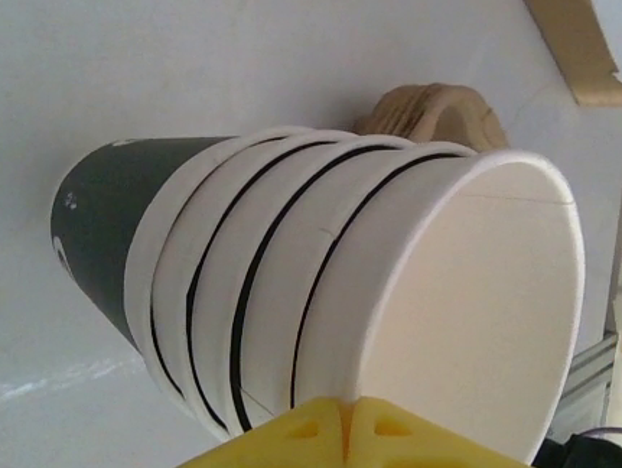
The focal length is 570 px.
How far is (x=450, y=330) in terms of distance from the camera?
16.0 centimetres

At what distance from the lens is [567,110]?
22.02 inches

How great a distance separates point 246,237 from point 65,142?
0.17 m

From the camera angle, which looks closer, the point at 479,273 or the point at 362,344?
the point at 362,344

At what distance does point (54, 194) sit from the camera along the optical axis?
25.9 cm

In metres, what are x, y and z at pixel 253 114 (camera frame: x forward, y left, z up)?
(0.319, 0.032, 0.067)

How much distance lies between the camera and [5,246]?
25.0 cm

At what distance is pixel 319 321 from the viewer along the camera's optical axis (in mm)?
99

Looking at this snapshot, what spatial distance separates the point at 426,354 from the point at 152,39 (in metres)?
0.20

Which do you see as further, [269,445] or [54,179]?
[54,179]

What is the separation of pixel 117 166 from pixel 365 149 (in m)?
0.11

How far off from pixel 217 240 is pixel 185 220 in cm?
1.6

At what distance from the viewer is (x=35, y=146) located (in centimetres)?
25.1

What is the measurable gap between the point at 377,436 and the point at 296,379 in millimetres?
27

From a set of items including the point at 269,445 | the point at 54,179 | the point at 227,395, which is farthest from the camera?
the point at 54,179

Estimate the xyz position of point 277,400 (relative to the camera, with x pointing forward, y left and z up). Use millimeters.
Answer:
(106, 6, -31)

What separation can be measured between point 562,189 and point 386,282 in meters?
0.06

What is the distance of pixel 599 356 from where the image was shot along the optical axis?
73.5 centimetres

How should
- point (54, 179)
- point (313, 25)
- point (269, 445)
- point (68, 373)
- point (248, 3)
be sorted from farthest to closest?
point (313, 25), point (248, 3), point (68, 373), point (54, 179), point (269, 445)

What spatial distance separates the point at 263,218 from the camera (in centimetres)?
11.9

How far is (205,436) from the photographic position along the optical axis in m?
0.34

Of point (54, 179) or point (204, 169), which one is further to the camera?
point (54, 179)

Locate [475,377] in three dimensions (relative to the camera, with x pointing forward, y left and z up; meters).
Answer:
(0.155, -0.045, -0.040)
